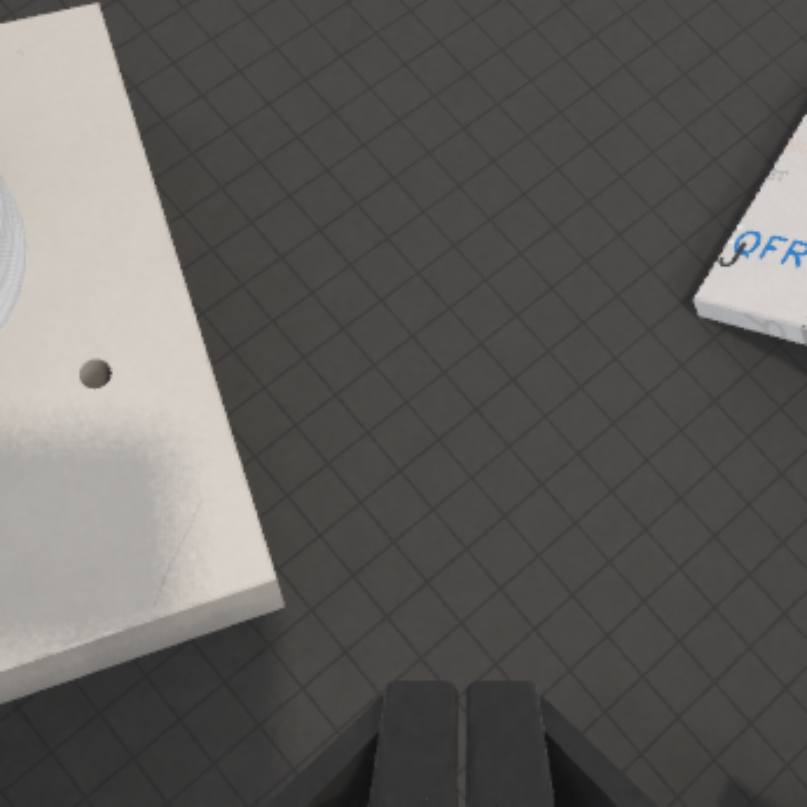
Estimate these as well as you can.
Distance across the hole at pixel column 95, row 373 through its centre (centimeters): 0.5 cm
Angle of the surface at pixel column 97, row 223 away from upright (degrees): 90 degrees
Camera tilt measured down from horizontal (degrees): 73 degrees
